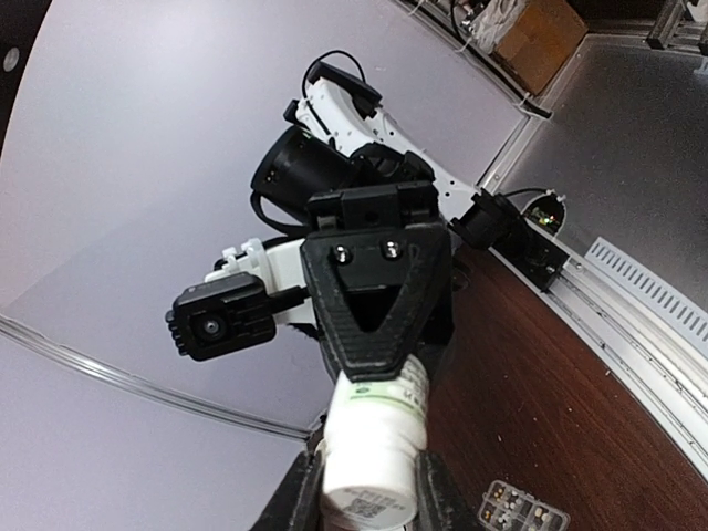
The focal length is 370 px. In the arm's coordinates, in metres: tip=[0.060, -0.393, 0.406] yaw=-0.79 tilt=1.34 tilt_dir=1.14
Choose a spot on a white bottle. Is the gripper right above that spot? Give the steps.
White bottle: pixel (374, 428)
Spot straight below the gripper: (368, 469)
Offset right in the picture ~ 0.012 m
Offset up in the picture ~ 0.008 m
Picture right, in the arm's axes = (cos(yaw), sin(yaw)) = (cos(-0.79), sin(-0.79)) = (0.704, -0.710)
Picture up, in the arm's axes = (-sin(yaw), cos(yaw)) = (0.710, 0.704)
Move = offset right * picture right + offset up * picture up = 0.012 * (0.704, -0.710) + 0.008 * (0.710, 0.704) = (0.014, -0.003) m
Target = tip + move = (0.060, -0.393) + (0.014, -0.003) = (0.074, -0.396) m
Distance to move = sqrt(0.014**2 + (-0.003)**2) = 0.014 m
Lined up (within 0.02 m)? 0.014 < 0.02, so yes
